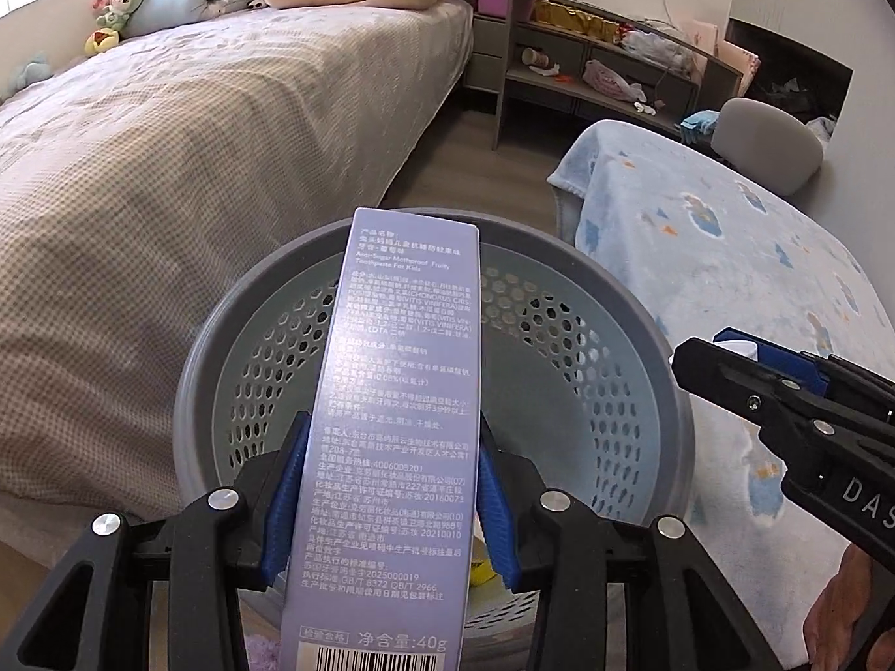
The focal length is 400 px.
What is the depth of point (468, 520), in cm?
8.9
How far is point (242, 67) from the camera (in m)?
0.402
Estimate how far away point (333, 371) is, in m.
0.106
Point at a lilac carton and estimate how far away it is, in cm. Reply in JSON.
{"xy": [373, 618], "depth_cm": 7.5}
